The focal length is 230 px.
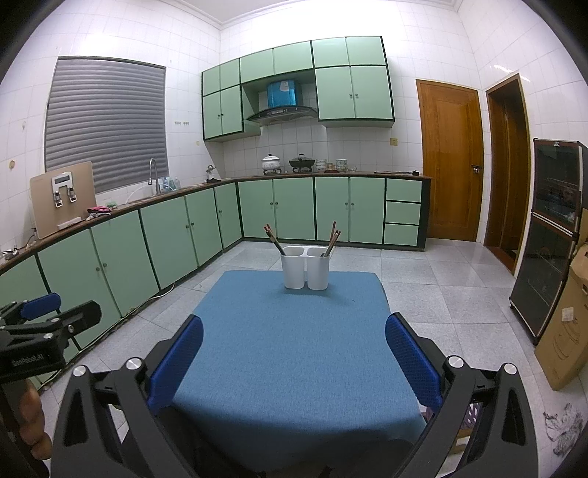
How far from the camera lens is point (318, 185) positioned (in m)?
2.256

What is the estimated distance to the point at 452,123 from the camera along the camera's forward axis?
1887 millimetres

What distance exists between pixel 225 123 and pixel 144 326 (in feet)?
7.894

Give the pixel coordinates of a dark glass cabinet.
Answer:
(551, 239)

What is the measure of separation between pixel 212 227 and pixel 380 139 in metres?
2.153

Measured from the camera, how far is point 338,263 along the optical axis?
6.733 feet

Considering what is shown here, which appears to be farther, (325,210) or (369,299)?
(325,210)

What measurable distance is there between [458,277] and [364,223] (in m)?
1.093

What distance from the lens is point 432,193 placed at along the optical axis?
7.613ft

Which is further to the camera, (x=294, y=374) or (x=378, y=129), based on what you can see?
(x=378, y=129)

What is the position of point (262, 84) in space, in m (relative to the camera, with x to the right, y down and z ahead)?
(-0.394, -2.045, 2.209)

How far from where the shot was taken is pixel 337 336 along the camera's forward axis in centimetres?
51.1

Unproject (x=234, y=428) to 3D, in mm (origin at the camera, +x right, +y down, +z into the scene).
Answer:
(-111, 330, 311)

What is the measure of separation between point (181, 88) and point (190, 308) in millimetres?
2542

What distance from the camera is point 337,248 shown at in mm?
2393

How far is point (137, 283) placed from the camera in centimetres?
137.8

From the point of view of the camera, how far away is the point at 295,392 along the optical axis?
0.372 m

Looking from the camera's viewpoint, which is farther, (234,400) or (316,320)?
(316,320)
